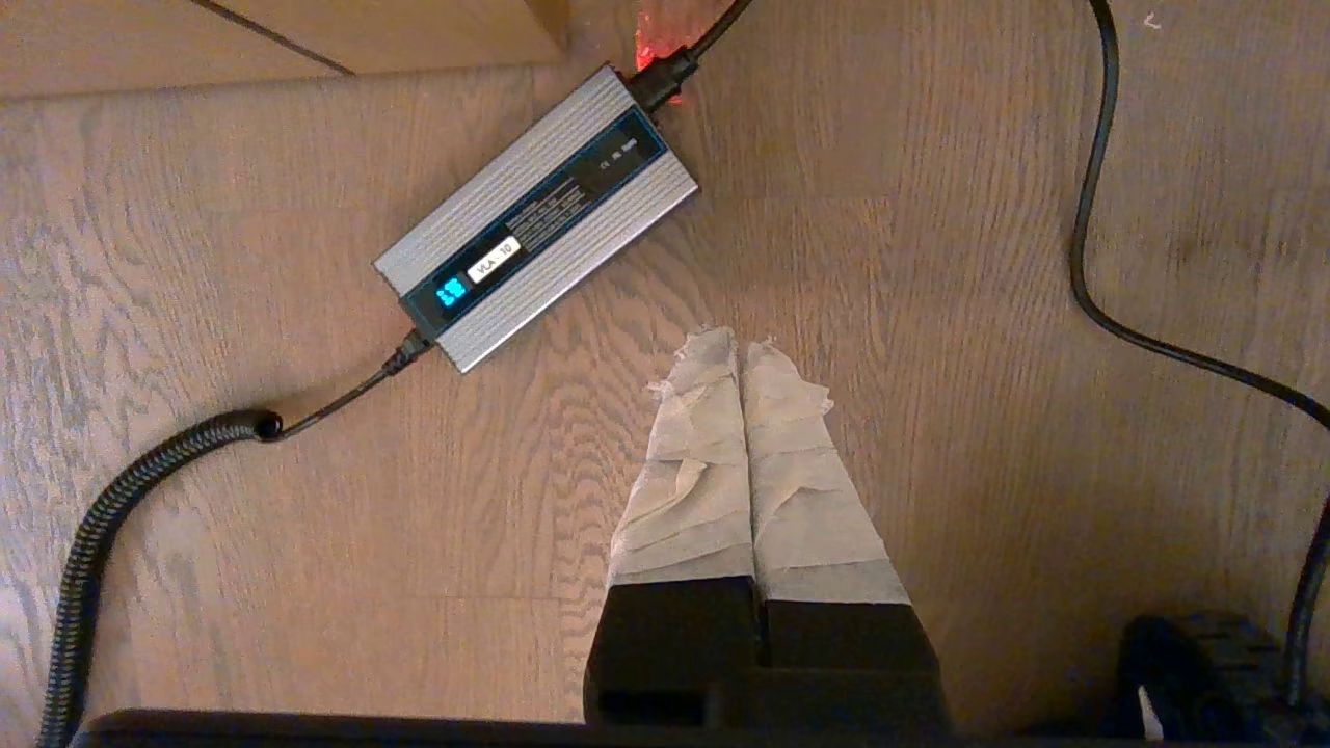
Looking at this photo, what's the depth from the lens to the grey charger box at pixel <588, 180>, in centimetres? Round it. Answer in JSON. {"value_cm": 45}
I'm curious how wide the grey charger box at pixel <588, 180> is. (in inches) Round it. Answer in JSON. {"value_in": 4}
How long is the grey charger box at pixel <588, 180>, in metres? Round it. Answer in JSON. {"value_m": 0.21}
